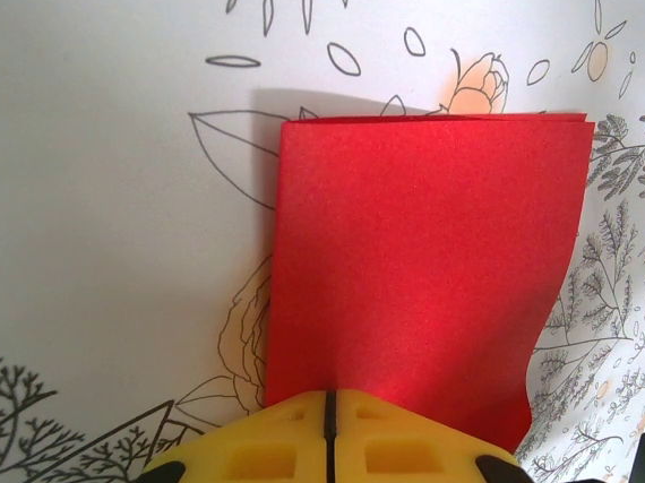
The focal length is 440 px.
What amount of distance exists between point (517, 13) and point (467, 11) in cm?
1.5

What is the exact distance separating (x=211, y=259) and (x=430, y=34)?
0.182ft

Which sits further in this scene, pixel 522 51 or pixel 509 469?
pixel 522 51

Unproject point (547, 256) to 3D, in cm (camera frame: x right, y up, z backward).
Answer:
(6.3, -0.4, -12.3)

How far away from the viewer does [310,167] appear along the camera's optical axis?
0.072 metres

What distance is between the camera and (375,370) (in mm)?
97

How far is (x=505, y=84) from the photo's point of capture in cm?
9.5

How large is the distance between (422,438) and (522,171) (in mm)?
67

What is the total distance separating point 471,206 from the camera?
0.320 feet

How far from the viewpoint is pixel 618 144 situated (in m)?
0.132

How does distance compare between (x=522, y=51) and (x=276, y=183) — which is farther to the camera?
(x=522, y=51)

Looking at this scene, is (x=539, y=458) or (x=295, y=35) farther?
(x=539, y=458)

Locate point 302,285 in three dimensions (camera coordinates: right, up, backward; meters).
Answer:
(-0.004, -0.008, -0.078)

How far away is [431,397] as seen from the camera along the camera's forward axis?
0.113 m

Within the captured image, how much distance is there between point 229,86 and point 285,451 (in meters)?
0.056

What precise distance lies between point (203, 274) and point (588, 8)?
107 mm

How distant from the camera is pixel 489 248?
10.6 cm

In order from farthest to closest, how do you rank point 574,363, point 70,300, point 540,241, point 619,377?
point 619,377 → point 574,363 → point 540,241 → point 70,300

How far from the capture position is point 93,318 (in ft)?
0.200

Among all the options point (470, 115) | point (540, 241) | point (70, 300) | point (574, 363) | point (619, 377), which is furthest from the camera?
point (619, 377)

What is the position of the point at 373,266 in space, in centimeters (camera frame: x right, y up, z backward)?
(1.0, -0.5, -8.6)

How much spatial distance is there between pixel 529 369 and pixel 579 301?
0.100 feet

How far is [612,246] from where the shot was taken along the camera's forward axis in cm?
15.3
